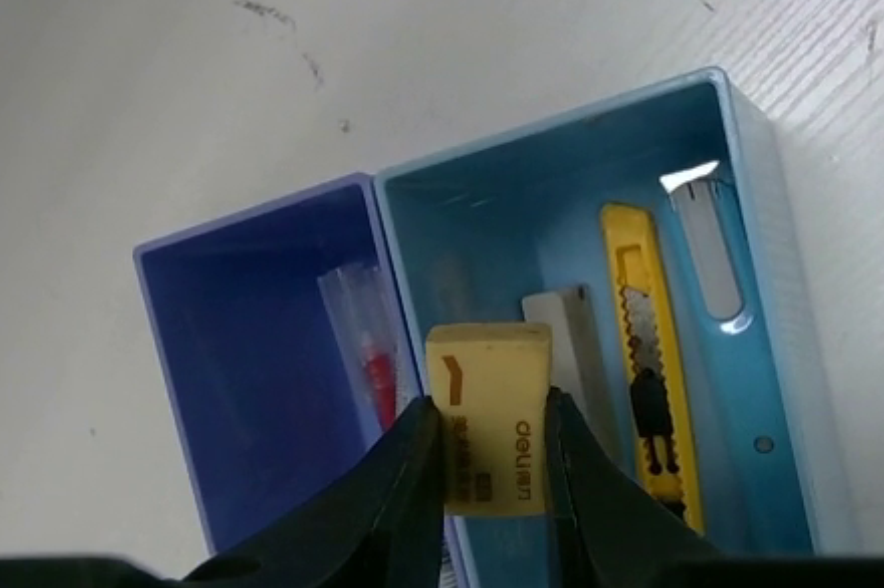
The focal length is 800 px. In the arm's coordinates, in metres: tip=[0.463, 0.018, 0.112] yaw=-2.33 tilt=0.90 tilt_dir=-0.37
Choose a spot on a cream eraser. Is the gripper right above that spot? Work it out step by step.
Cream eraser: at (489, 368)
Going straight down, the gripper lands at: (498, 411)
Error right in the picture ≈ 0.005 m
Error up in the picture ≈ 0.010 m
Picture right, in the arm's axes = (cos(yaw), sin(yaw)) = (cos(-2.33), sin(-2.33)) = (-0.688, -0.725)
Picture up, in the arm's axes = (-sin(yaw), cos(yaw)) = (0.725, -0.688)
Move = error right * picture right + error up * picture up = 0.005 * (-0.688, -0.725) + 0.010 * (0.725, -0.688) = (0.004, -0.011) m
New position = tip + move = (0.463, 0.018) + (0.004, -0.011) = (0.467, 0.007) m
Distance to move = sqrt(0.004^2 + (-0.011)^2) = 0.012 m
Lined up (within 0.02 m)? 0.012 < 0.02, so yes
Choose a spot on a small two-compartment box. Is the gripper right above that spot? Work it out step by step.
Small two-compartment box: at (485, 223)
Going straight down, the gripper lands at: (498, 411)
Error right in the picture ≈ -0.028 m
Error up in the picture ≈ 0.037 m
Picture right, in the arm's axes = (cos(yaw), sin(yaw)) = (cos(-2.33), sin(-2.33)) = (-0.688, -0.725)
Picture up, in the arm's axes = (-sin(yaw), cos(yaw)) = (0.725, -0.688)
Move = error right * picture right + error up * picture up = -0.028 * (-0.688, -0.725) + 0.037 * (0.725, -0.688) = (0.046, -0.005) m
New position = tip + move = (0.463, 0.018) + (0.046, -0.005) = (0.509, 0.013) m
Distance to move = sqrt(0.046^2 + (-0.005)^2) = 0.046 m
Lined up (within 0.02 m)? 0.046 >= 0.02, so no
